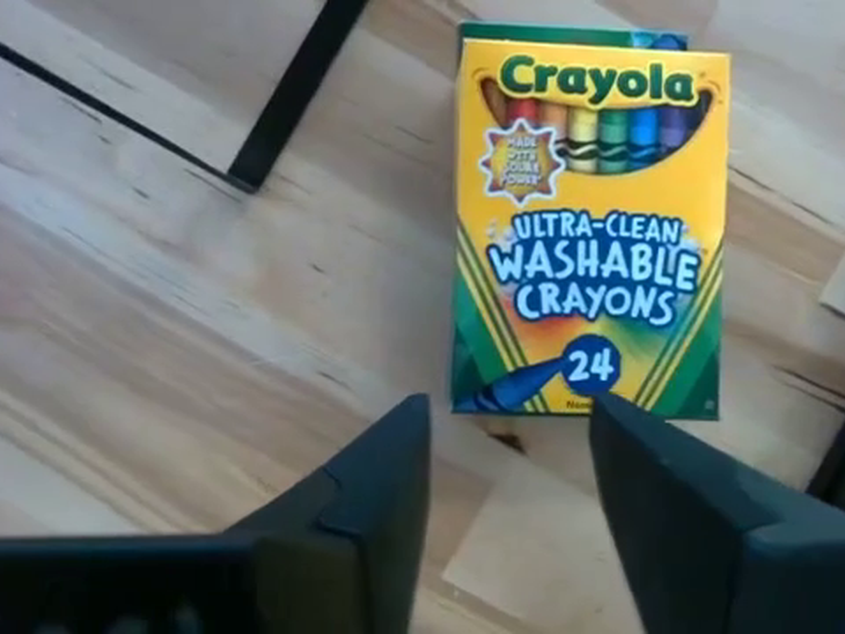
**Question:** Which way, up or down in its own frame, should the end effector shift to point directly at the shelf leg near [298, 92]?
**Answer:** up

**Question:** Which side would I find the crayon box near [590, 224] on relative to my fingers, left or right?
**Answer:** right

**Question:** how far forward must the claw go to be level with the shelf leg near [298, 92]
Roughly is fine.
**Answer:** 10 cm

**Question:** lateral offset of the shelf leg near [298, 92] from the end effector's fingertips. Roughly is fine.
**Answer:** left by 6 cm

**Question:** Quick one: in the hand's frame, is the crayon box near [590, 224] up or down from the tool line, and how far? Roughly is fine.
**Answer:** up by 3 cm

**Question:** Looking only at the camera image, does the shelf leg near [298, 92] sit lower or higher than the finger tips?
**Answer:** higher

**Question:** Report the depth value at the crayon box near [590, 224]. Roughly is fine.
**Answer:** 15 cm

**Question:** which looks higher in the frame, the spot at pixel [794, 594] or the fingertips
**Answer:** the fingertips

